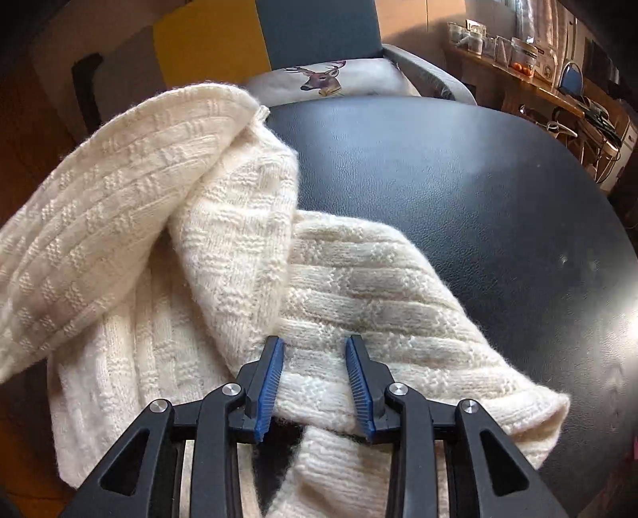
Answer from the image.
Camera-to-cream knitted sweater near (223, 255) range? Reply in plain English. The camera is 12.4 cm from the cream knitted sweater near (223, 255).
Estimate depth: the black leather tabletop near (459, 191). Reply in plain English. Roughly 17.1 cm from the viewpoint.
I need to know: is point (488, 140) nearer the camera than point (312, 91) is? Yes.
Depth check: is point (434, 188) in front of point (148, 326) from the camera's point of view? No.
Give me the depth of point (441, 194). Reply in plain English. The camera is 17.2 cm from point (441, 194).
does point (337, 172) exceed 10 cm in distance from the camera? Yes.
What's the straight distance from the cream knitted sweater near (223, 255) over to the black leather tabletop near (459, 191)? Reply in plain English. My estimate is 18.6 cm.
